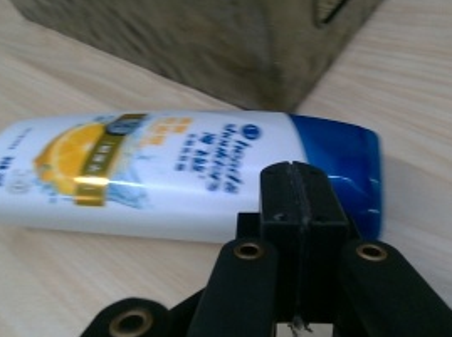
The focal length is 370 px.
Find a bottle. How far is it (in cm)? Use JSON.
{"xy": [145, 175], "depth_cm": 13.8}
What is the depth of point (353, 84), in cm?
18.8
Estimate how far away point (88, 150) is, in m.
0.148
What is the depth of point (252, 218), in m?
0.091
